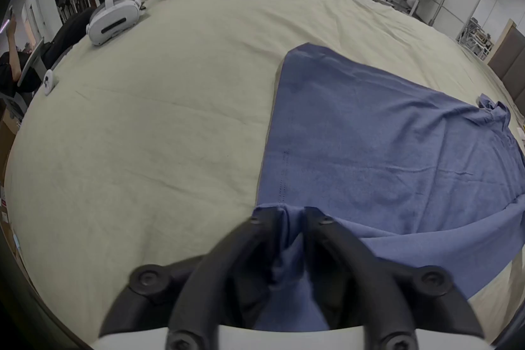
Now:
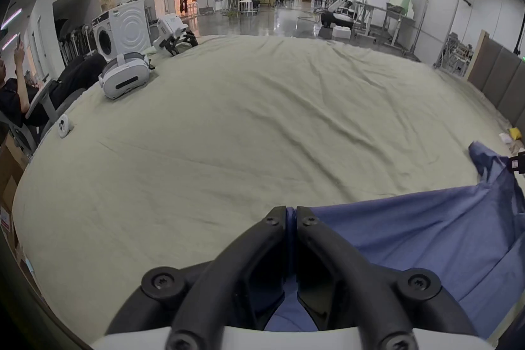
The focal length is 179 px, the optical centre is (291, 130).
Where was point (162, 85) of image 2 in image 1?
[152, 24]
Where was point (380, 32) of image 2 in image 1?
[399, 1]
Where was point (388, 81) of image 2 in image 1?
[412, 40]
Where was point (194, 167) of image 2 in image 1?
[167, 108]
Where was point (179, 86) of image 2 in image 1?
[170, 23]
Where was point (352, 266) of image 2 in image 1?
on the gripper
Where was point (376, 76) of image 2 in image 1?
[399, 32]
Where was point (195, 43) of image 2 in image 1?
out of view
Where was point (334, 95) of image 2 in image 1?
[352, 39]
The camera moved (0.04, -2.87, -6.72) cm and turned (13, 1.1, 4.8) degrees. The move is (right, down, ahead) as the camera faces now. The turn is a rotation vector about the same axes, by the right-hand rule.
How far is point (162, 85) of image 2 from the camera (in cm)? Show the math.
Match in image 1: (152, 24)
Lens distortion: too large to triangulate
Depth ≈ 39.0 cm
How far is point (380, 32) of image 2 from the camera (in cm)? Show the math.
Match in image 1: (399, 1)
Lens distortion: too large to triangulate
Depth ≈ 387.0 cm
